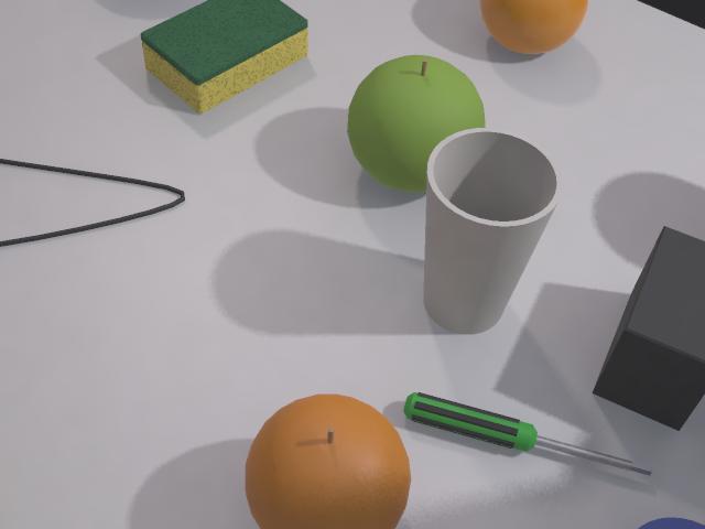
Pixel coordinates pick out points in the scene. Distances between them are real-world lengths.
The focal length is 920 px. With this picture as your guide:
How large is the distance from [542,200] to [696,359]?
0.347ft

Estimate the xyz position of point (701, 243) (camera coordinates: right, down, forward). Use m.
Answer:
(0.181, -0.011, 0.475)

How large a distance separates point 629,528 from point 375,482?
142mm

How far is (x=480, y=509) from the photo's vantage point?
1.453ft

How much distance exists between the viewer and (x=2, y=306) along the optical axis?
1.646 feet

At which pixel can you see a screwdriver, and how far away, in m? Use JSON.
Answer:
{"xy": [497, 429], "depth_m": 0.455}

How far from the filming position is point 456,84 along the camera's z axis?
525 millimetres

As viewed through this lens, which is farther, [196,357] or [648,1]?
[648,1]

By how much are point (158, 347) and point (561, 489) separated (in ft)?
0.725

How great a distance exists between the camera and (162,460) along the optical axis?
0.450 m

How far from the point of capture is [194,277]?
0.521 meters

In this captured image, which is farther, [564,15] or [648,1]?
[648,1]

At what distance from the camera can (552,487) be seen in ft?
1.483

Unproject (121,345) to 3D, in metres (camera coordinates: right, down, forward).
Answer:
(-0.124, 0.043, 0.490)

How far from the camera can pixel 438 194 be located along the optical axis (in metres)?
0.430

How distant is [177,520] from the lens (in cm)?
43.2

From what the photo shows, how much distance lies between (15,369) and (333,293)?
174mm

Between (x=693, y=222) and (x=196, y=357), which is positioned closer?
(x=196, y=357)

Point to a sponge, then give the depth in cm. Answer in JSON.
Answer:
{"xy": [224, 49], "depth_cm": 59.9}

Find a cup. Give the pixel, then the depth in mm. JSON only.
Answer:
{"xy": [476, 247], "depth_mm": 436}
